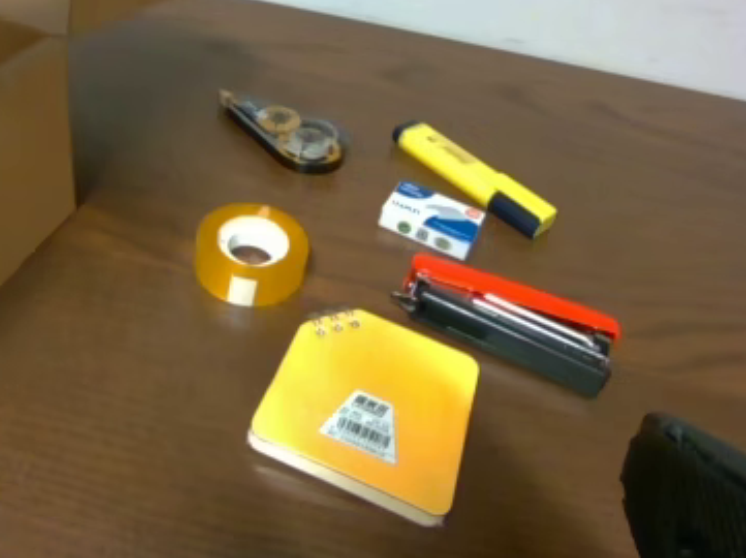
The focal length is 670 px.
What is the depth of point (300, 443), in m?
0.254
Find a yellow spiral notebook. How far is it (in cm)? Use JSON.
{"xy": [362, 416], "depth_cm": 26.6}
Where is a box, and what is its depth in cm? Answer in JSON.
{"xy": [426, 215], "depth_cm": 36.8}
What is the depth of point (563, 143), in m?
0.479
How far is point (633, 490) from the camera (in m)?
0.094
